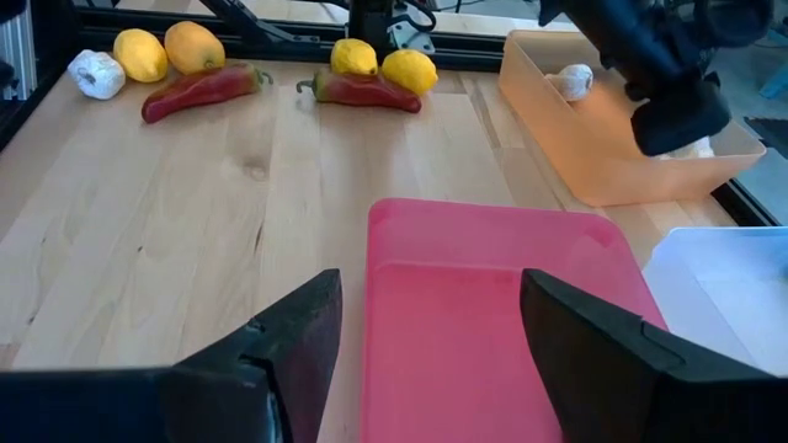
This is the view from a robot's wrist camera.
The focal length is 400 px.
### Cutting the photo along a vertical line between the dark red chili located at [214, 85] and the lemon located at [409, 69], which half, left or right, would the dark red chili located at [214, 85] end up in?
Left.

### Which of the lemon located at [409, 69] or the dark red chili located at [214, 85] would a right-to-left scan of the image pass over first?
The lemon.

